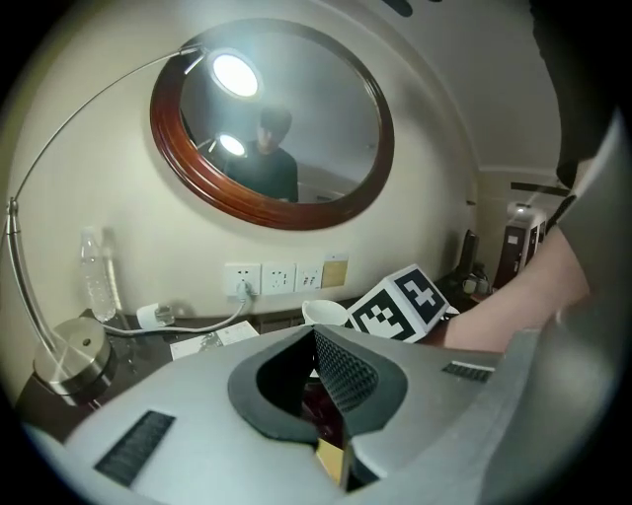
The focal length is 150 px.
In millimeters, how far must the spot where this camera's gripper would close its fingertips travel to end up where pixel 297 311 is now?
365

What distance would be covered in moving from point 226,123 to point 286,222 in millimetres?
285

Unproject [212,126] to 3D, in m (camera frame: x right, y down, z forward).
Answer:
(-0.227, -0.284, 0.245)

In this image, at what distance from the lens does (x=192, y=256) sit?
0.964 feet

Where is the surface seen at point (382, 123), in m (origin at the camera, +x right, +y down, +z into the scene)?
(0.280, -0.504, 0.455)

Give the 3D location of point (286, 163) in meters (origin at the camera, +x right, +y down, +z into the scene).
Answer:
(-0.064, -0.220, 0.343)

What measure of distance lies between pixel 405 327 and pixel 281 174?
38.1 centimetres

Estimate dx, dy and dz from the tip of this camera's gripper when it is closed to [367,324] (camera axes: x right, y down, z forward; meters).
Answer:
(0.050, 0.025, 0.031)

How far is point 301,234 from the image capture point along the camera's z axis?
414 millimetres

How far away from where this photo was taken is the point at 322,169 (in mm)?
390

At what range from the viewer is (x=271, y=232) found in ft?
1.224

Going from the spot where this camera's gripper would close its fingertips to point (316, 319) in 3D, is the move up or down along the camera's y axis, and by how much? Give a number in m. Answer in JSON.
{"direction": "down", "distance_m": 0.085}

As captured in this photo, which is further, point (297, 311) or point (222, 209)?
point (297, 311)

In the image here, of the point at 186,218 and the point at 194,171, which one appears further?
the point at 186,218

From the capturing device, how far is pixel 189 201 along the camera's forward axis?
269mm

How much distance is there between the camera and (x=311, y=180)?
382mm

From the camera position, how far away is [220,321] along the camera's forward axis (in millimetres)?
325

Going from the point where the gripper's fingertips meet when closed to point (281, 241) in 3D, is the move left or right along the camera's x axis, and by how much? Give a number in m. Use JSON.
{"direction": "left", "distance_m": 0.088}

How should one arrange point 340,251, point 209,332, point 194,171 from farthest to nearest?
point 340,251 > point 209,332 > point 194,171

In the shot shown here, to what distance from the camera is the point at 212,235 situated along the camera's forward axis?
30.9cm

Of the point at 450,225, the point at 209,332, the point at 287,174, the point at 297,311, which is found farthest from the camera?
the point at 450,225

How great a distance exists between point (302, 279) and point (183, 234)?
33.3 cm

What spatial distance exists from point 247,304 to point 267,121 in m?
0.482

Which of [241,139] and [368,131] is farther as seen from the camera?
[368,131]

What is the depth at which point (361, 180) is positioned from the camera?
1.505 ft

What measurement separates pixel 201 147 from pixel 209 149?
0.063ft

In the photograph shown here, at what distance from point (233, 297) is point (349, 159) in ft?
1.734
